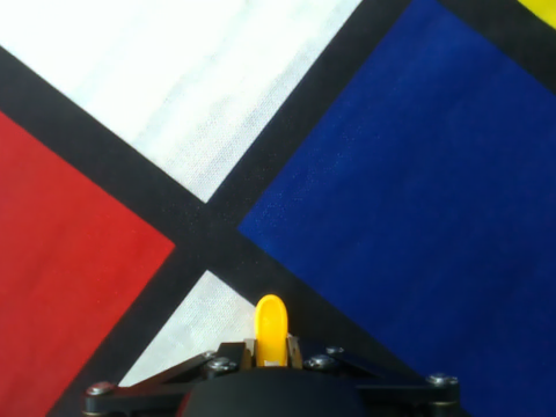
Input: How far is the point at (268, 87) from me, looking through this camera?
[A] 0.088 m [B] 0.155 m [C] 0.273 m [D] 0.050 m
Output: [C]
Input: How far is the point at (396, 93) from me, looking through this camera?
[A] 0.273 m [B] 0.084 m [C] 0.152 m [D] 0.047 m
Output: [A]
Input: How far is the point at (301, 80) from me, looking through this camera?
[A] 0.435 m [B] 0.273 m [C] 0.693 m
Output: [B]
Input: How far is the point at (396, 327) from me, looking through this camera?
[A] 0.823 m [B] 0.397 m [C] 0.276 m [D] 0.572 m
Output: [C]
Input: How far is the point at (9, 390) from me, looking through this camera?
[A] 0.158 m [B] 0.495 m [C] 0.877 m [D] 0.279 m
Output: [D]
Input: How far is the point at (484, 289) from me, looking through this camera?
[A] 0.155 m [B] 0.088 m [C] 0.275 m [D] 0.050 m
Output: [C]
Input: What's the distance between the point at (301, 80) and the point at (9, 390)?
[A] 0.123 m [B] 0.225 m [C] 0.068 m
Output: [B]
